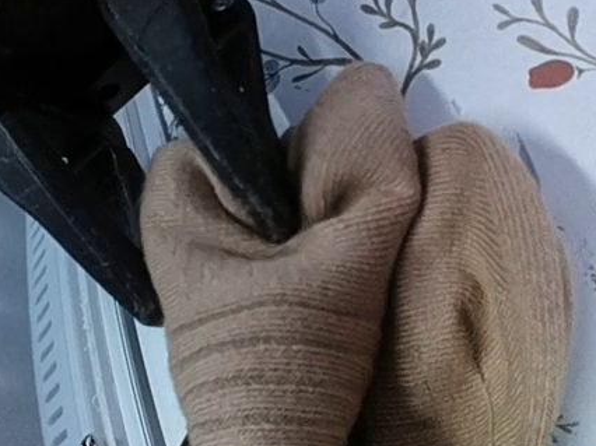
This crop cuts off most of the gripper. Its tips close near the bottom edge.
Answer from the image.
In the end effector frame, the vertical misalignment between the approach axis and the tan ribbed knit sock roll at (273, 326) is 0.039 m up.
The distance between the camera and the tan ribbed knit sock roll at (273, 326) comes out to 0.070 m.
